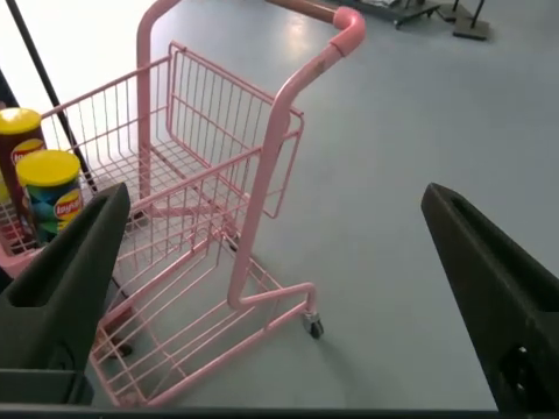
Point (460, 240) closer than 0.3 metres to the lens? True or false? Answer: True.
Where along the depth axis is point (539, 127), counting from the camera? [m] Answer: I'd estimate 2.1 metres.
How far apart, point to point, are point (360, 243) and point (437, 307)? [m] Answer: Just about 0.3 metres.
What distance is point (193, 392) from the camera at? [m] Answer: 1.1 metres or so.
